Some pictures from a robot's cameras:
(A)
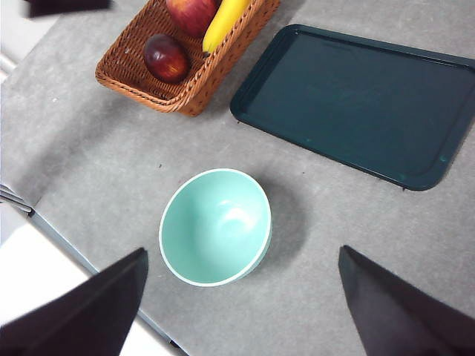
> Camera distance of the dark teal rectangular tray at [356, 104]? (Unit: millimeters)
388
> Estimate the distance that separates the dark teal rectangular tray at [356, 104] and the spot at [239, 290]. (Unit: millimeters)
247
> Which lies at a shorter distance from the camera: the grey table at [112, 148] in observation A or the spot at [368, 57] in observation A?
spot at [368, 57] in observation A
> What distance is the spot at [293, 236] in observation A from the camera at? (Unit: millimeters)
353
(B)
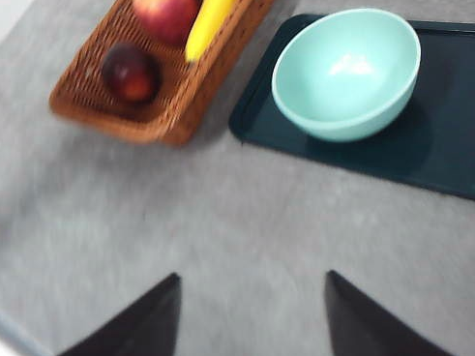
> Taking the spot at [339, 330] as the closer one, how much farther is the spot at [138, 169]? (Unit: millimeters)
371
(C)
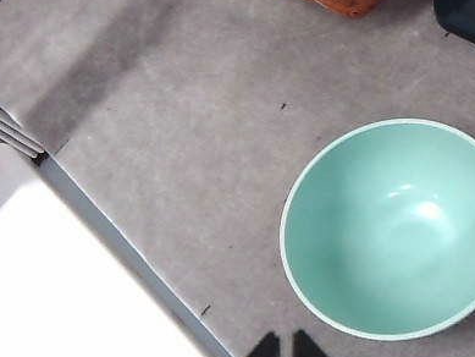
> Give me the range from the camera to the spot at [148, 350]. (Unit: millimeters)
370
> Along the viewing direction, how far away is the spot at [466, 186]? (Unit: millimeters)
307
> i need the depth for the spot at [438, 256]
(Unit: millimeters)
309
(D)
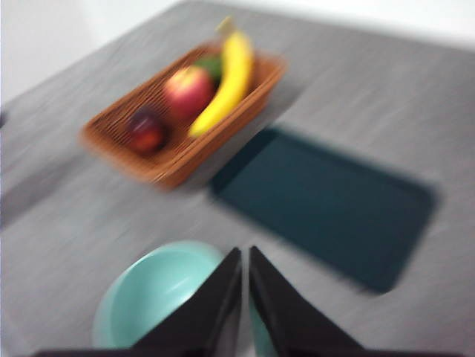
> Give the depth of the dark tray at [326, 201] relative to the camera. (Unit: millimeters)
425
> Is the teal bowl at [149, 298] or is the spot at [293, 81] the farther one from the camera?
spot at [293, 81]
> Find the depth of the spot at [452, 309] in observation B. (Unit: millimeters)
289
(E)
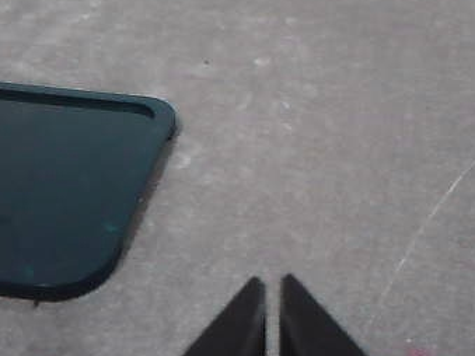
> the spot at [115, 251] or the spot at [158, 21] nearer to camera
spot at [115, 251]
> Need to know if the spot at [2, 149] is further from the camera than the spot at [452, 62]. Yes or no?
no
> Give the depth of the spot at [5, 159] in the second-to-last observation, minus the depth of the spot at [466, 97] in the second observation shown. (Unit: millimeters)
216
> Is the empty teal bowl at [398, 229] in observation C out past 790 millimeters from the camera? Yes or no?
no
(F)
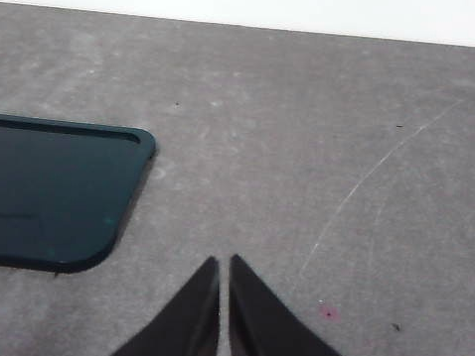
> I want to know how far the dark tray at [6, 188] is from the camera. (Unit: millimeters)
314
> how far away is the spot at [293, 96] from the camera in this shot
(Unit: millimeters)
486
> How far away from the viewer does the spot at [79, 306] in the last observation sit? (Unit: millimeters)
245
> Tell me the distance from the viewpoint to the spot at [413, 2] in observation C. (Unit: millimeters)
392
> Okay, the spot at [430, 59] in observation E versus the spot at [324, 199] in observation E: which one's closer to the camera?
spot at [324, 199] in observation E
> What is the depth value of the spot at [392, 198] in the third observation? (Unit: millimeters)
335
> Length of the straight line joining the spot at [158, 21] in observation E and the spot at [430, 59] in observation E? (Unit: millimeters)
215
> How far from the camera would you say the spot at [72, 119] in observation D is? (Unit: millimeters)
626
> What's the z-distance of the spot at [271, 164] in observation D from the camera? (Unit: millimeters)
482
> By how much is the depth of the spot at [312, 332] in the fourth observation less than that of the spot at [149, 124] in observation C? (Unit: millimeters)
390
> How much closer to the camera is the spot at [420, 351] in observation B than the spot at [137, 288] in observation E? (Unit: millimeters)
199
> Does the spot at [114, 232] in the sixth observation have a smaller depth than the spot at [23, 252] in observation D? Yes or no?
yes
